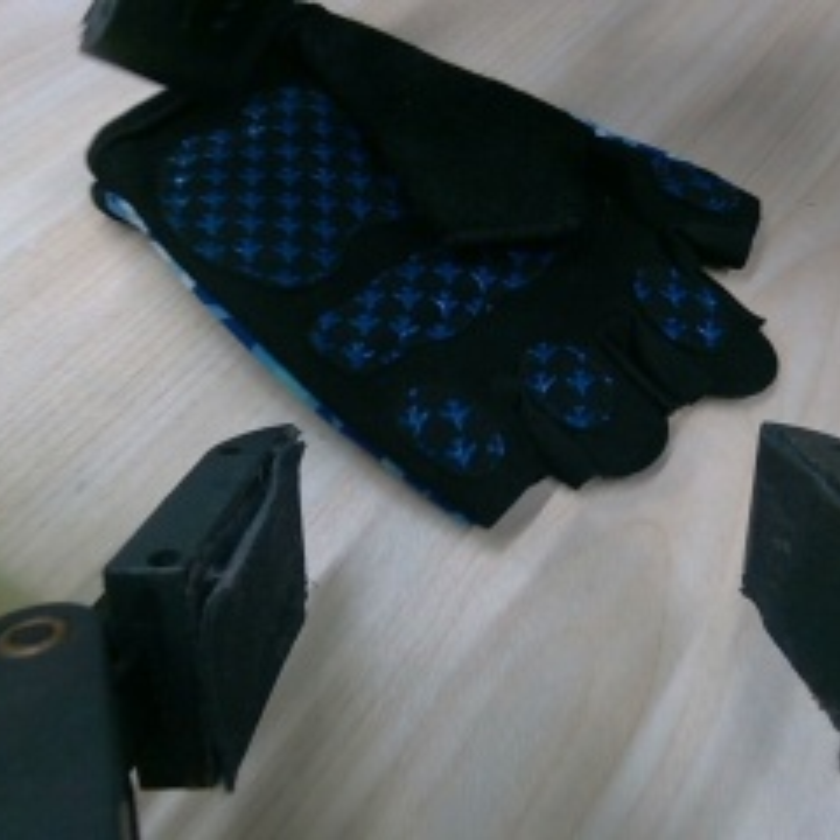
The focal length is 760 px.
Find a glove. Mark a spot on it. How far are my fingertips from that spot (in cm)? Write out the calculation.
Where the fingertips would meet: pixel (534, 470), depth ≈ 11.4 cm
Glove: pixel (439, 246), depth ≈ 13.7 cm
Ahead = object depth - fingertip depth = 13.7 - 11.4 = 2.3 cm
Right of the fingertips ≈ -1.5 cm
Down from the fingertips ≈ -3.9 cm
Total distance = sqrt(ahead^2 + right^2 + down^2) = sqrt(2.3^2 + (-1.5)^2 + (-3.9)^2) = 4.8 cm
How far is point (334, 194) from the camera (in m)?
0.142
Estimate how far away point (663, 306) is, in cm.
13.5
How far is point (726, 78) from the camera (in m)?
0.179
